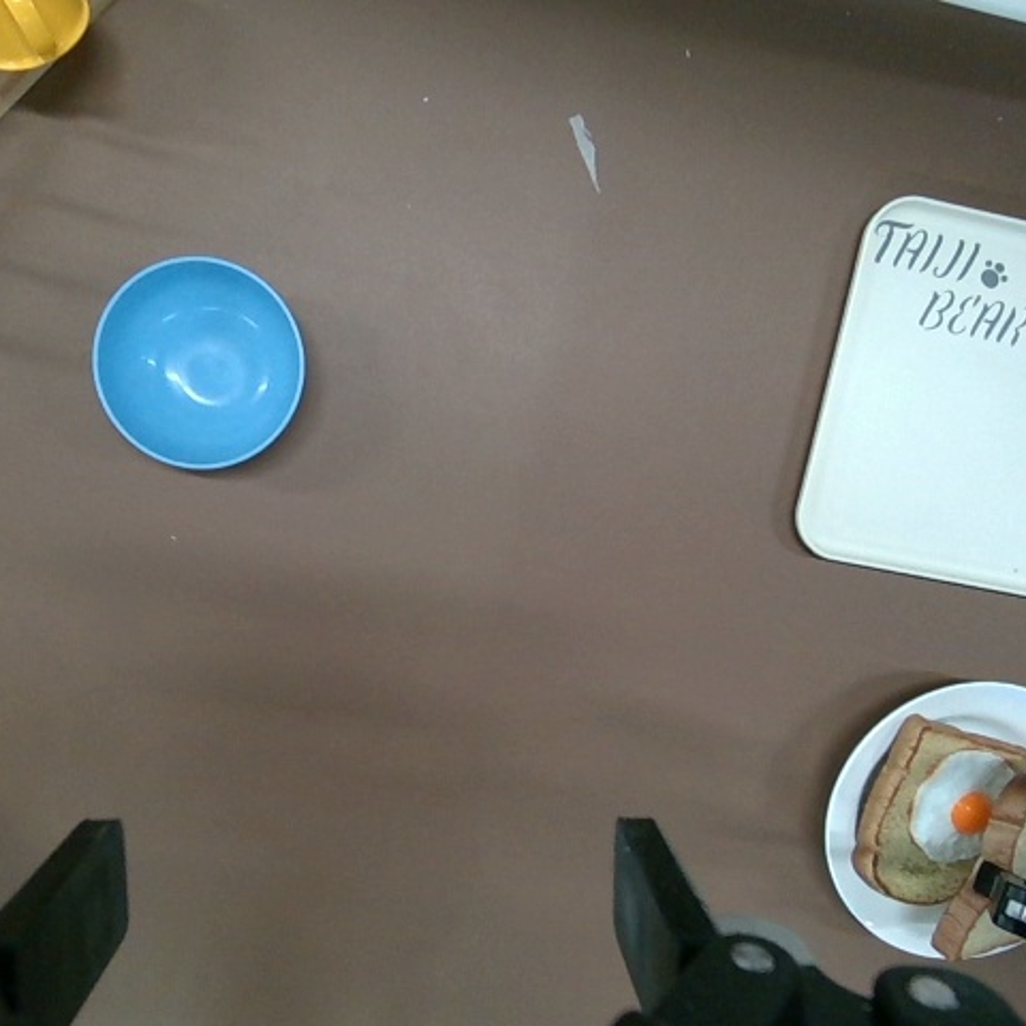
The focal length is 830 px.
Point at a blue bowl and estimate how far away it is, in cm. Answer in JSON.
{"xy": [197, 353], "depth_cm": 56.2}
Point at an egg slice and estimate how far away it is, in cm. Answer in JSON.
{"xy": [954, 802], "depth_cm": 60.2}
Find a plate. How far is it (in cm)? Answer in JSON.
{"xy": [1014, 714], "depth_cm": 61.0}
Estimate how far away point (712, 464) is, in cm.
60.3
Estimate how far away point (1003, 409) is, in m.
0.606
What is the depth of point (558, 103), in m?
0.566
